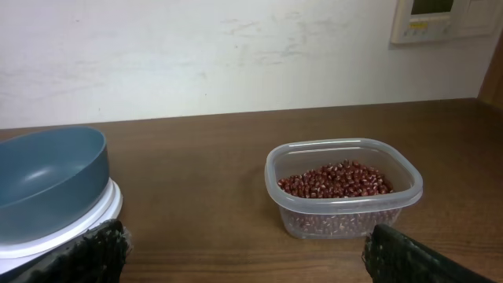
> Would moving the gripper 110 millimeters in its pointing direction leave it still before the bowl seen at <53, 159>? (yes/no)
Yes
> how much do we shift the wrist sideways to center the fingers on the bowl seen at <53, 159>
Tell me briefly.
My estimate is 279 millimeters left.
